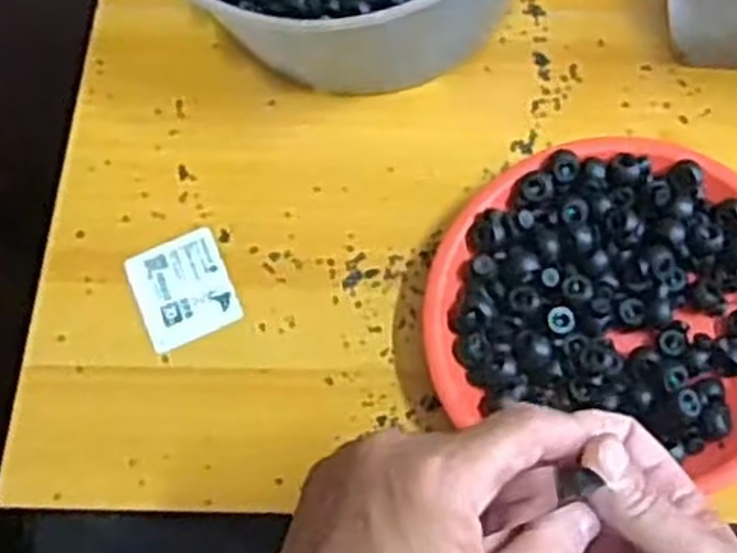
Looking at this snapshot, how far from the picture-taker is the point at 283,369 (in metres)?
0.536

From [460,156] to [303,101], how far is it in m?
0.099

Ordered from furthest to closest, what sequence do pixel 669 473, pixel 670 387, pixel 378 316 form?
1. pixel 378 316
2. pixel 670 387
3. pixel 669 473

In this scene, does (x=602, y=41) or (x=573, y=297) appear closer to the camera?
(x=573, y=297)

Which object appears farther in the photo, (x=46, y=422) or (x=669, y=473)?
(x=46, y=422)

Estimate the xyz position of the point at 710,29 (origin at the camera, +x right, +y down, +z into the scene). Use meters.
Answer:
(0.186, -0.136, 0.521)

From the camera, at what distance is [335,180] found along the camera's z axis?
57.0 centimetres

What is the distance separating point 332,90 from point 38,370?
219 mm

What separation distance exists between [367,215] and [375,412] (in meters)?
0.112

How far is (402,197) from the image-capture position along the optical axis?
21.96 inches

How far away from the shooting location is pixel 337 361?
1.742 feet

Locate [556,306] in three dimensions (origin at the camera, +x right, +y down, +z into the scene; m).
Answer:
(0.096, 0.015, 0.495)

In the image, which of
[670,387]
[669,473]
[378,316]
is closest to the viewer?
[669,473]

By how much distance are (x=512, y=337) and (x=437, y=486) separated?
0.184 metres

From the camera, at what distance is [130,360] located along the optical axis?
0.554 m

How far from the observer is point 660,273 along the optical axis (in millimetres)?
488

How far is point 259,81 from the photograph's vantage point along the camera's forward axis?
603mm

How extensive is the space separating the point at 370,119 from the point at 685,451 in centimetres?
26.1

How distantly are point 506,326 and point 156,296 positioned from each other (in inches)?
7.62

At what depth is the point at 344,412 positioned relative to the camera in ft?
1.705

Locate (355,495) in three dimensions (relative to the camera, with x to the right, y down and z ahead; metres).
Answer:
(-0.004, 0.074, 0.336)

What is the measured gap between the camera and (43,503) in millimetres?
533
